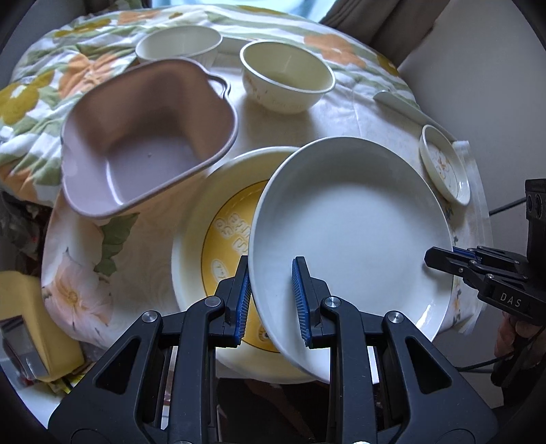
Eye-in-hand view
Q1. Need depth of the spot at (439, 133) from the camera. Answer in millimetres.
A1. About 336 millimetres.

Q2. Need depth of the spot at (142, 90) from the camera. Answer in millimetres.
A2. About 158 millimetres.

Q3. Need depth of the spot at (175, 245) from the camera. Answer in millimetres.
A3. About 134 millimetres.

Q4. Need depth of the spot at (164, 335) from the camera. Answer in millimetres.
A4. About 61 millimetres.

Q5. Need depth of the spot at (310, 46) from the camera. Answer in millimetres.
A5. About 667 millimetres.

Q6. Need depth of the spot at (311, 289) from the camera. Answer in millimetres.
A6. About 87 millimetres.

